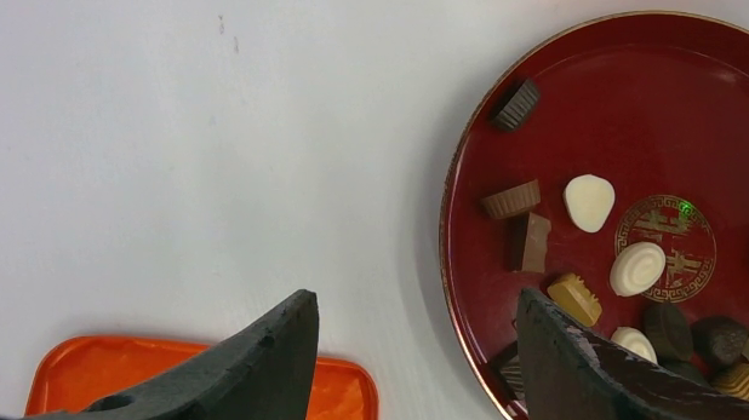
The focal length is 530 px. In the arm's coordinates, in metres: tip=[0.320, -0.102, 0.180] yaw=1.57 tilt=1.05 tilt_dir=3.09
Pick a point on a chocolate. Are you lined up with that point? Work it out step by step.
Chocolate: at (665, 326)
Where the gripper would land if lowered vertically: (393, 310)
Error right in the image ≈ 0.163 m
Error up in the image ≈ -0.012 m
Image right, in the arm's axes = (cos(yaw), sin(yaw)) = (cos(1.57), sin(1.57)) = (0.001, 1.000)
Image up, in the arm's axes = (-sin(yaw), cos(yaw)) = (-1.000, 0.001)
Move = error right × image right + error up × image up = 0.163 × (0.001, 1.000) + (-0.012) × (-1.000, 0.001) = (0.012, 0.163) m
Goal = tip + move = (0.320, -0.102) + (0.012, 0.163) = (0.332, 0.061) m
Distance to move = √(0.012² + 0.163²) = 0.163 m
Lined up (within 0.02 m)? 0.163 ≥ 0.02, so no
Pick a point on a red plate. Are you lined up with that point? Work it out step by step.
Red plate: at (684, 111)
Where the gripper would land if lowered vertically: (393, 310)
Error right in the image ≈ 0.196 m
Error up in the image ≈ 0.130 m
Image right, in the arm's axes = (cos(yaw), sin(yaw)) = (cos(1.57), sin(1.57)) = (0.001, 1.000)
Image up, in the arm's axes = (-sin(yaw), cos(yaw)) = (-1.000, 0.001)
Move = error right × image right + error up × image up = 0.196 × (0.001, 1.000) + 0.130 × (-1.000, 0.001) = (-0.130, 0.196) m
Goal = tip + move = (0.320, -0.102) + (-0.130, 0.196) = (0.190, 0.094) m
Distance to move = √((-0.130)² + 0.196²) = 0.235 m
Lined up (within 0.02 m)? 0.235 ≥ 0.02, so no
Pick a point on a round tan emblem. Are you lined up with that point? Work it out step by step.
Round tan emblem: at (662, 220)
Where the gripper would land if lowered vertically: (393, 310)
Error right in the image ≈ 0.174 m
Error up in the image ≈ 0.055 m
Image right, in the arm's axes = (cos(yaw), sin(yaw)) = (cos(1.57), sin(1.57)) = (0.001, 1.000)
Image up, in the arm's axes = (-sin(yaw), cos(yaw)) = (-1.000, 0.001)
Move = error right × image right + error up × image up = 0.174 × (0.001, 1.000) + 0.055 × (-1.000, 0.001) = (-0.055, 0.174) m
Goal = tip + move = (0.320, -0.102) + (-0.055, 0.174) = (0.265, 0.072) m
Distance to move = √((-0.055)² + 0.174²) = 0.182 m
Lined up (within 0.02 m)? 0.182 ≥ 0.02, so no
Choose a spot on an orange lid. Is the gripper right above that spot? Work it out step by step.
Orange lid: at (95, 366)
Where the gripper would land if lowered vertically: (393, 310)
Error right in the image ≈ -0.166 m
Error up in the image ≈ -0.030 m
Image right, in the arm's axes = (cos(yaw), sin(yaw)) = (cos(1.57), sin(1.57)) = (0.001, 1.000)
Image up, in the arm's axes = (-sin(yaw), cos(yaw)) = (-1.000, 0.001)
Move = error right × image right + error up × image up = -0.166 × (0.001, 1.000) + (-0.030) × (-1.000, 0.001) = (0.030, -0.166) m
Goal = tip + move = (0.320, -0.102) + (0.030, -0.166) = (0.350, -0.268) m
Distance to move = √(0.030² + (-0.166)²) = 0.169 m
Lined up (within 0.02 m)? 0.169 ≥ 0.02, so no
